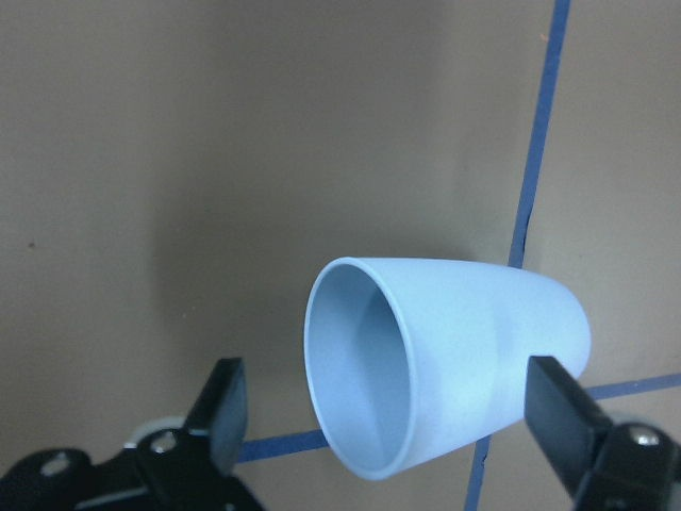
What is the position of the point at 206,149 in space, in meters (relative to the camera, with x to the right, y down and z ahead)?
(-0.054, -0.039, 0.188)

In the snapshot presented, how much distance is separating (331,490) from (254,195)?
152mm

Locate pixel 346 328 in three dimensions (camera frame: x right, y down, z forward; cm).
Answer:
(-0.1, 3.2, 21.5)

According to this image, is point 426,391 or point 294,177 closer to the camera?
point 426,391

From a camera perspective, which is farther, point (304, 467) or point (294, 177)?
point (304, 467)

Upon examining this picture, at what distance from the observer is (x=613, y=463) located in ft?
0.305

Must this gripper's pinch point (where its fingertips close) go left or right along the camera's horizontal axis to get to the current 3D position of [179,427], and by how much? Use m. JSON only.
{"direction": "left", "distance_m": 0.050}

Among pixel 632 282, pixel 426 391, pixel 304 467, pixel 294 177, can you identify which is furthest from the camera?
pixel 632 282

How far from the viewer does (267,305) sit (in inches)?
8.33

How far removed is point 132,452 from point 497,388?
0.398 feet

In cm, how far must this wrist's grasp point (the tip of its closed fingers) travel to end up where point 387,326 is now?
6.3

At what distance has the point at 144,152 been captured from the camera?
0.179 meters

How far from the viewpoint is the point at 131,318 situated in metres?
0.191

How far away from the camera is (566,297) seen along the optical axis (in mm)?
213

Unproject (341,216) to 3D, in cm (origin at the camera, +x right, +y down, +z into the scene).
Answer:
(-0.4, -1.6, 21.6)

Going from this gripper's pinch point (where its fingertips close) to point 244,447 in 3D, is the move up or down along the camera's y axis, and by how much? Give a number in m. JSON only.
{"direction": "down", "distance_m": 0.048}

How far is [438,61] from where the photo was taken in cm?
21.8

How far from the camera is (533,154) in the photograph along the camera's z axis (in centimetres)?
25.1

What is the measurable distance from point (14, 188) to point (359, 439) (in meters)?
0.152

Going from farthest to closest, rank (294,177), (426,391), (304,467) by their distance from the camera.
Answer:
(304,467) → (294,177) → (426,391)

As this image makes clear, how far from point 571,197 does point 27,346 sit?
0.260m

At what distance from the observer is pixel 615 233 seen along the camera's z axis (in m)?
0.288

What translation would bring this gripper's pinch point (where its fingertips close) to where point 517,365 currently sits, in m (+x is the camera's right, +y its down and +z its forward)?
(0.049, 0.002, 0.021)

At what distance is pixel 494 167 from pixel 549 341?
9.1cm

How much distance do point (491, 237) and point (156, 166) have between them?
160 mm

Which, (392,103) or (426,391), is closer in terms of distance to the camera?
(426,391)

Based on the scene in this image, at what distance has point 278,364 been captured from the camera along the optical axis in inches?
8.67
